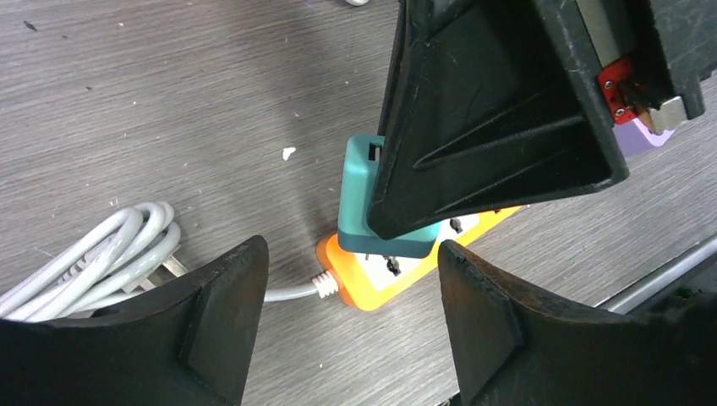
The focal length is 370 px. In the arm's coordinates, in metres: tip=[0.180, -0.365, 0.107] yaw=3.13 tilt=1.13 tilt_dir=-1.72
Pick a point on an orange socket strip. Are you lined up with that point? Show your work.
Orange socket strip: at (369, 285)
Going straight down, the gripper lands at: (325, 260)
Error right in the picture: about 0.026 m
Error up in the picture: about -0.013 m
Picture right, in the arm's axes = (cos(yaw), sin(yaw)) = (cos(3.13), sin(3.13)) = (-1.000, 0.012)
Picture up, in the arm's axes = (-sin(yaw), cos(yaw)) = (-0.012, -1.000)
Move = error right * picture right + error up * picture up = 0.026 * (-1.000, 0.012) + (-0.013) * (-0.012, -1.000) = (-0.026, 0.013) m
New position = tip + move = (0.180, -0.365) + (-0.026, 0.013) = (0.154, -0.352) m
Distance to move = sqrt((-0.026)^2 + 0.013^2) = 0.029 m
Lined up (within 0.02 m)? 0.029 >= 0.02, so no
